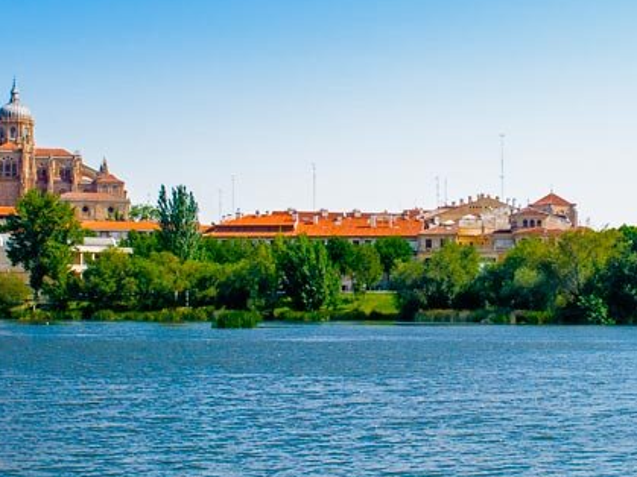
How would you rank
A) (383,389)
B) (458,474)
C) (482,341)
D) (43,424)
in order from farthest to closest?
(482,341), (383,389), (43,424), (458,474)

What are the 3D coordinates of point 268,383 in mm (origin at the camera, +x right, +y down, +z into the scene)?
(-1398, 4072, 48825)

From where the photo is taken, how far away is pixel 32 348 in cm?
7038

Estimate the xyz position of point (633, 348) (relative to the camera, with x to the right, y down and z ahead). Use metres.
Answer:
(12.61, 4.42, 68.99)

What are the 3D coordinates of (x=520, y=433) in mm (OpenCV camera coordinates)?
(4118, 3980, 35189)

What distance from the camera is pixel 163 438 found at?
3439cm

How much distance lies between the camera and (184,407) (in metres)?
40.9

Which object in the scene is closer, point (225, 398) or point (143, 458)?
point (143, 458)

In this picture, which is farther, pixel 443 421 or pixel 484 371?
pixel 484 371

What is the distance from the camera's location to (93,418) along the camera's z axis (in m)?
38.4

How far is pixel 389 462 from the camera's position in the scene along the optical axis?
3068cm

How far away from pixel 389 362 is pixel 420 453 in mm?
27613

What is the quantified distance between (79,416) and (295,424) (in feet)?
16.6

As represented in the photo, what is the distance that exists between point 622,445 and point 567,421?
4.46 meters

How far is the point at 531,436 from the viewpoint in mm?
34679

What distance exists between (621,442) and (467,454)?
11.9 feet

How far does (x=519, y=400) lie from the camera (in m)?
42.8

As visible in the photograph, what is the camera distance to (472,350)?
2696 inches

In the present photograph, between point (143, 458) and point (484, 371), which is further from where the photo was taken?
point (484, 371)

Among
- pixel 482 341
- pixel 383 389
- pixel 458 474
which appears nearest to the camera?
pixel 458 474

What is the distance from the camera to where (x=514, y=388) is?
46860mm

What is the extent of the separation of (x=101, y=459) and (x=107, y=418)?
7154 mm

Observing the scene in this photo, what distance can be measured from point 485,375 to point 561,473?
74.2 ft
